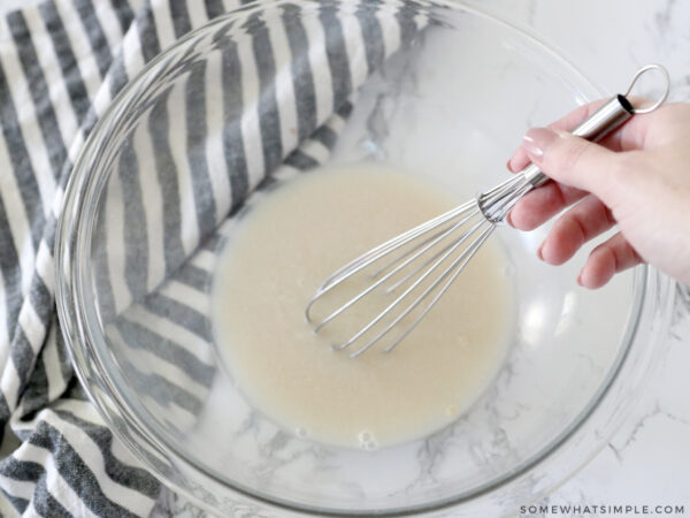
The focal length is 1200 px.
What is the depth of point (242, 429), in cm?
59.0
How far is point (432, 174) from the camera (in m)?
0.652
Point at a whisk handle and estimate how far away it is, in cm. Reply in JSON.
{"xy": [606, 119], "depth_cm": 48.6}
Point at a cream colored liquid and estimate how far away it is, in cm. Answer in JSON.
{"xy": [308, 358], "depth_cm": 60.5}
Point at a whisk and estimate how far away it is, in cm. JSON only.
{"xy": [444, 244], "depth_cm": 62.5}
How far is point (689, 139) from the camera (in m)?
0.491
